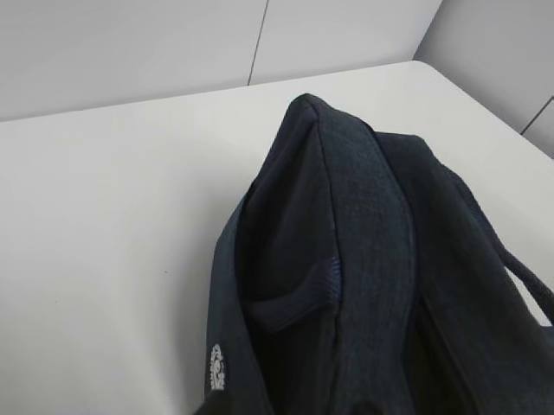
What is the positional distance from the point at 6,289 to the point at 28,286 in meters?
0.01

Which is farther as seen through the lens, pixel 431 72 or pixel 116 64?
pixel 431 72

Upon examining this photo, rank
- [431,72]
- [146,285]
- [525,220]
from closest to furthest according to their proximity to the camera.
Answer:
[146,285], [525,220], [431,72]

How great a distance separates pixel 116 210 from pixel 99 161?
0.218 ft

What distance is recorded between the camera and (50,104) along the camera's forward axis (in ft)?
1.52

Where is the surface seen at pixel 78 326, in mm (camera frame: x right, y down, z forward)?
(-150, 101, 326)

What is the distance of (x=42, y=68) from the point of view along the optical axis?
1.421 feet

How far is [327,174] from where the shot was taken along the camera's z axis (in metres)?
0.22

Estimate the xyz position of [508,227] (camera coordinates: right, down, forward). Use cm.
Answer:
(28.8, 4.3, 53.4)

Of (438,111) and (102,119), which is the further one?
(438,111)

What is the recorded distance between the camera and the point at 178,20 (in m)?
0.48

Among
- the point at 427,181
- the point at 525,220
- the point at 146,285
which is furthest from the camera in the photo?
the point at 525,220

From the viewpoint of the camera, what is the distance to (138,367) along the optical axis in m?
0.32

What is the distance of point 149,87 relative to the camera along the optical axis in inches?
20.53

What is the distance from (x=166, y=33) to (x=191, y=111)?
93 millimetres

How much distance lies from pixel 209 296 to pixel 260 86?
1.101 ft

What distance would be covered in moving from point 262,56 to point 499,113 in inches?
16.98

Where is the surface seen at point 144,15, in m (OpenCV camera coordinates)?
(-0.140, -0.189, 0.457)

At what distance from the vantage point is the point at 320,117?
0.827ft

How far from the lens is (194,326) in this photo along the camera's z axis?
1.141 feet

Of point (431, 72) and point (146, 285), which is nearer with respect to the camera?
point (146, 285)

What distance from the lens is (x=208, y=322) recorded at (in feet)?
1.14

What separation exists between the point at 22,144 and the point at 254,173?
0.23 metres
